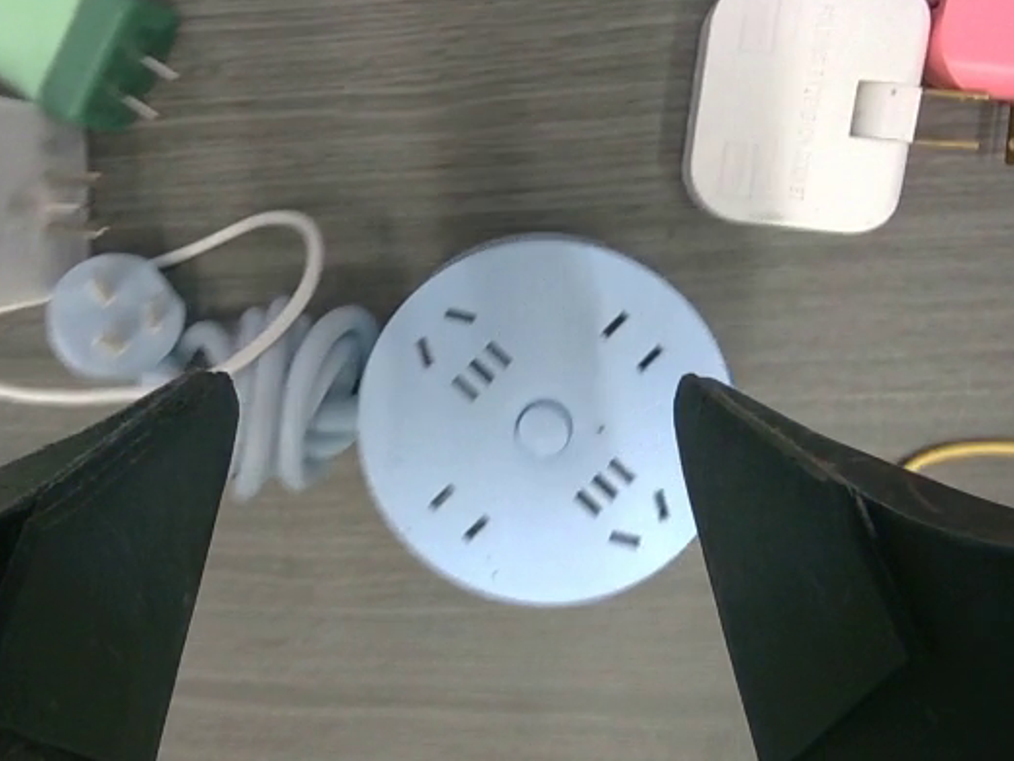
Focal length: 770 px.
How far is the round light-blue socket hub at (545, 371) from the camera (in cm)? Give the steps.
Real span ≈ 10.1 cm
Edges: (496, 599), (575, 238)
Apparent span = √((575 - 496)² + (599 - 238)²) = 370 px
Depth = focal length × real span / apparent span = 770 × 10.1 / 370 = 21.0 cm
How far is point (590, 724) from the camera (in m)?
0.244
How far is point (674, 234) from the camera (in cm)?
22.0
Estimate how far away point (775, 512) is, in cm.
10.2
